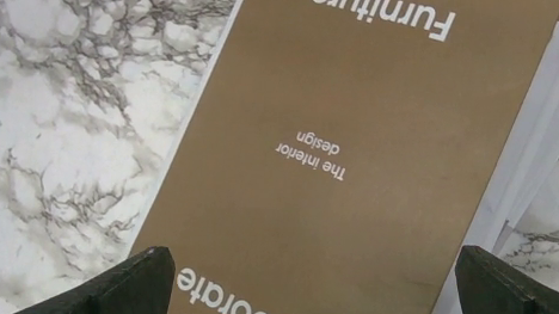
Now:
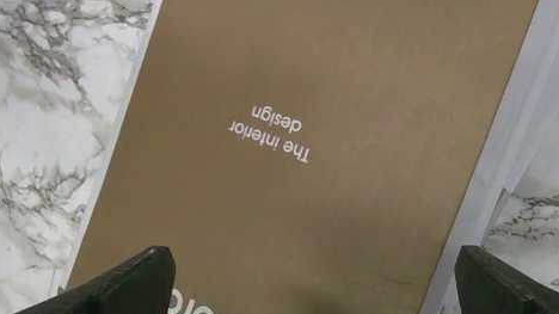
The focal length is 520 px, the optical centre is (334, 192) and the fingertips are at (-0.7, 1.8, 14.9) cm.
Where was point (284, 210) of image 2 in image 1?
[320, 219]
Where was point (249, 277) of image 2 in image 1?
[283, 276]
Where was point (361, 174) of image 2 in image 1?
[388, 192]
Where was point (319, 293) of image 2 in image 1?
[346, 291]
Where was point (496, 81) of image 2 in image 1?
[504, 121]
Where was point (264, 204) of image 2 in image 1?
[302, 214]
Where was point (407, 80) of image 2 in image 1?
[431, 116]
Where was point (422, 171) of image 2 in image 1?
[440, 191]
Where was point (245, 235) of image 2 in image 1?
[283, 240]
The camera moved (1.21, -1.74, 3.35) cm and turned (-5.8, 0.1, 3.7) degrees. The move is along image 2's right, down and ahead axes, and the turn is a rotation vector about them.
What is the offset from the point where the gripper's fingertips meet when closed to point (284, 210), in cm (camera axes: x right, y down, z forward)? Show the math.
In image 1: (320, 219)
Lens distortion: small
With the camera's turn undone = (320, 219) rotated by (5.8, -0.1, -3.7) degrees = (319, 167)
Disparity in y = 167 − 210 = -43 px
Pixels from centre = 167 − 192 = -25 px
Depth = (focal length × move down − pixels from centre × move ahead) / disparity = (520 × (-1.74) − (-25) × 3.35) / (-43) = (-904.8 − (-83.75)) / (-43) = -821.05 / (-43) = 19.1 cm
Right of the camera = (x − centre x) × depth / focal length = (284 − 334) × 19.1 / 520 = -1.8 cm
Down from the camera = (y − centre y) × depth / focal length = (210 − 192) × 19.1 / 520 = 0.7 cm
From the fingertips = (right, down, depth) − fingertips = (-1.8, 0.7, 19.1) − (-0.7, 1.8, 14.9) = (-1.1, -1.1, 4.2) cm
Between the fingers? no
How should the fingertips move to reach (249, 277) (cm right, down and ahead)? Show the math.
In image 1: (283, 276)
Lens distortion: small
With the camera's turn undone = (283, 276) rotated by (5.8, -0.1, -3.7) degrees = (286, 226)
Disparity in y = 226 − 277 = -51 px
Pixels from centre = 226 − 192 = 34 px
Depth = (focal length × move down − pixels from centre × move ahead) / disparity = (520 × (-1.74) − 34 × 3.35) / (-51) = (-904.8 − 113.9) / (-51) = -1018.7 / (-51) = 20.0 cm
Right of the camera = (x − centre x) × depth / focal length = (249 − 334) × 20.0 / 520 = -3.3 cm
Down from the camera = (y − centre y) × depth / focal length = (277 − 192) × 20.0 / 520 = 3.3 cm
From the fingertips = (right, down, depth) − fingertips = (-3.3, 3.3, 20.0) − (-0.7, 1.8, 14.9) = (-2.6, 1.5, 5.1) cm
Between the fingers? no
